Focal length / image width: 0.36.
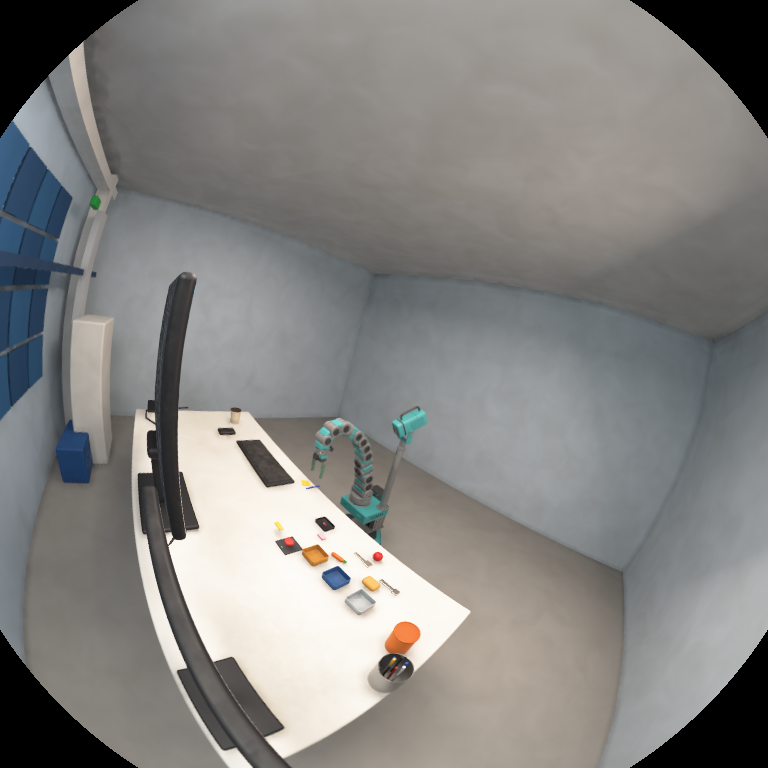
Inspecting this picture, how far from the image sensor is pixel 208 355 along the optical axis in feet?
10.60

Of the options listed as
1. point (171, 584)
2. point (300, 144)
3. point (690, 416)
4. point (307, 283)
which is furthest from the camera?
point (307, 283)

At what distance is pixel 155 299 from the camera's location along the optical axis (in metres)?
2.47

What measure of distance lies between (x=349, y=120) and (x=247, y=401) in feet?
12.63

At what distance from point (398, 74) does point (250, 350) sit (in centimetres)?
375.2

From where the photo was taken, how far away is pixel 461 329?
3.67 meters

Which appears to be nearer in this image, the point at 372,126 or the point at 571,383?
the point at 372,126

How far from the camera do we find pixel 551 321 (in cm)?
282.8

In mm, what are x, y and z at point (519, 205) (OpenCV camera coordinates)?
(911, -1200, 1419)

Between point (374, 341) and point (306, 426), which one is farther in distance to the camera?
point (374, 341)

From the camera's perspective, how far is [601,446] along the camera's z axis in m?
2.35

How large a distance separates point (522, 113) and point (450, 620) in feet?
7.06

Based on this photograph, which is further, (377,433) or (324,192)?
(377,433)

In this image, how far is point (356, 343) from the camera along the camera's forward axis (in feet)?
16.66

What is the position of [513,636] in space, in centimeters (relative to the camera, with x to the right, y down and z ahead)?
(94.0, 183.2, 123.0)

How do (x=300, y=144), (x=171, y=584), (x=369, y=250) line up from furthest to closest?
(x=369, y=250) > (x=300, y=144) > (x=171, y=584)

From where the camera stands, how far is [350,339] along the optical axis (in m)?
4.98

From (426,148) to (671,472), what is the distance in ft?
12.28

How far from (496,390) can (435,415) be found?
97.6cm

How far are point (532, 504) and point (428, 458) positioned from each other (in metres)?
1.64

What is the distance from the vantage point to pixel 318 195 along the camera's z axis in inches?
80.63

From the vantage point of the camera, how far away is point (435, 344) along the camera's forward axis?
393.9cm

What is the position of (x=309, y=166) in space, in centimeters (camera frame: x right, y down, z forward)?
(-55.6, -162.3, 154.9)
